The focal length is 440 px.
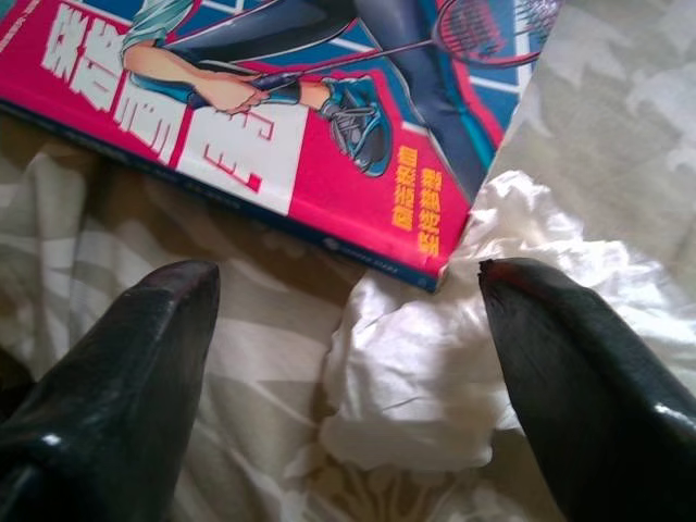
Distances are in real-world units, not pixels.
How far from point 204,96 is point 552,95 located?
0.397 ft

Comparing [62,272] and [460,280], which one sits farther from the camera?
[62,272]

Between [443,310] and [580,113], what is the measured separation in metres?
0.085

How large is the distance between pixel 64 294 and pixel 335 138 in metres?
0.122

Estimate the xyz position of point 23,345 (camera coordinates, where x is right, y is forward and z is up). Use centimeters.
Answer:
(-12.9, 17.2, -3.4)

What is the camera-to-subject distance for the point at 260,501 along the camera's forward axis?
0.448 feet

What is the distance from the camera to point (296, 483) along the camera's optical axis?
0.135 meters

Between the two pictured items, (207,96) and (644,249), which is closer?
(644,249)

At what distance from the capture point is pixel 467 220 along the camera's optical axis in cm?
12.6

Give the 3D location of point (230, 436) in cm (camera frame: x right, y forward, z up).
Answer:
(-3.9, 14.5, -5.9)

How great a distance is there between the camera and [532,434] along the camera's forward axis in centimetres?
8.1

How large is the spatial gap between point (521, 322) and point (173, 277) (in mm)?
66

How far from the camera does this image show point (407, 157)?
136 mm

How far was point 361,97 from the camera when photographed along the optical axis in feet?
0.477

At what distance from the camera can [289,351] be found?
14.1cm

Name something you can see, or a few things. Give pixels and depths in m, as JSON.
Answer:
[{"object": "crumpled white tissue", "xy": [431, 359], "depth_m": 0.116}]

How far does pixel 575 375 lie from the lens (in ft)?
0.211

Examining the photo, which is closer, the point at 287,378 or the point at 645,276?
the point at 645,276
